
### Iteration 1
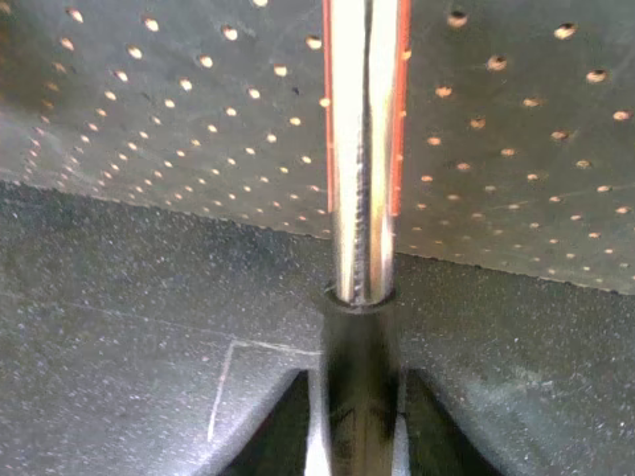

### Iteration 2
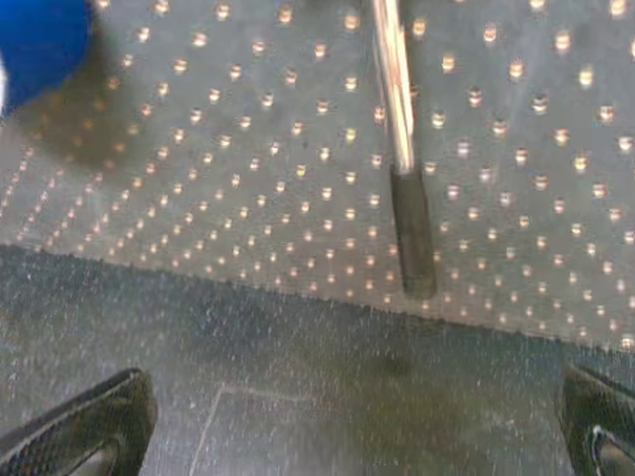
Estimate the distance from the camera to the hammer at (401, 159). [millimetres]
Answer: It's 200 mm away.
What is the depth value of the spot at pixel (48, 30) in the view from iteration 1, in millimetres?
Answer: Approximately 154 mm.
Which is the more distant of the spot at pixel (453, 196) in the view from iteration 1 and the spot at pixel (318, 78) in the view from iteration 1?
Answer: It would be the spot at pixel (453, 196) in the view from iteration 1.
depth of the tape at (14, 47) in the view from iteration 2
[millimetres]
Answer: Maybe 161 mm.
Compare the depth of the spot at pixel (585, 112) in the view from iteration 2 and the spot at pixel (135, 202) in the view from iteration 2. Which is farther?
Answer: The farther one is the spot at pixel (135, 202) in the view from iteration 2.
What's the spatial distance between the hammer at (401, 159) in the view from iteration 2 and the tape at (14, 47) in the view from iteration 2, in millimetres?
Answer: Approximately 152 mm.
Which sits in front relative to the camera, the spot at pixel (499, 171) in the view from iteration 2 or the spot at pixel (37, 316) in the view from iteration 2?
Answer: It looks like the spot at pixel (499, 171) in the view from iteration 2 is nearer.
